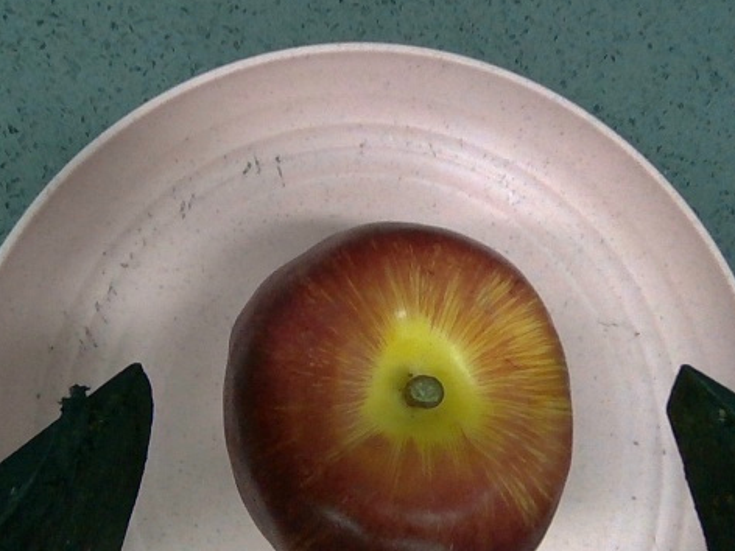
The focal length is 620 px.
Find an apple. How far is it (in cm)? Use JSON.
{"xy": [397, 408], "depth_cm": 11.3}
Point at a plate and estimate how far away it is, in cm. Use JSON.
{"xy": [140, 249], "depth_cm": 17.5}
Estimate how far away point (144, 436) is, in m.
0.097
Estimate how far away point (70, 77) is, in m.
0.196
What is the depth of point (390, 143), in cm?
19.6
